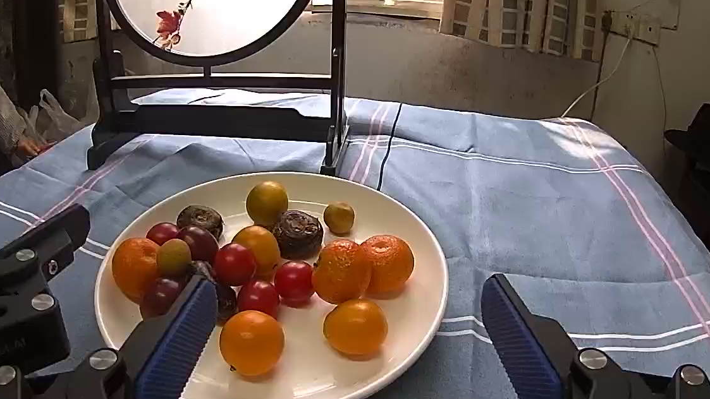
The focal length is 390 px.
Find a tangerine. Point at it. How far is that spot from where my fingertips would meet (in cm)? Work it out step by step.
Where the fingertips would meet: pixel (353, 283), depth ≈ 12.9 cm
Tangerine: pixel (391, 257), depth ≈ 26.5 cm
Forward = object depth − fingertip depth = 26.5 − 12.9 = 13.6 cm
Right of the fingertips ≈ 2.8 cm
Down from the fingertips ≈ 2.0 cm
Straight-line distance = √(forward² + right² + down²) = √(13.6² + 2.8² + 2.0²) = 14.0 cm
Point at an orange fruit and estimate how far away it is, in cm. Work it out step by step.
Pixel: (342, 271)
Edge pixels: (314, 285), (366, 258)
Size in the image = √((366 − 314)² + (285 − 258)²) = 59 px
Actual size ≈ 3.8 cm
Depth = focal length × actual size / size in the image = 390 × 3.8 / 59 = 25.1 cm
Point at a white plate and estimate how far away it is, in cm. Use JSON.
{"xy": [314, 380], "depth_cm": 20.8}
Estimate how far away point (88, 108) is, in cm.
107.7
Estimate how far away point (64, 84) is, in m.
1.295
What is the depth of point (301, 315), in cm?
25.6
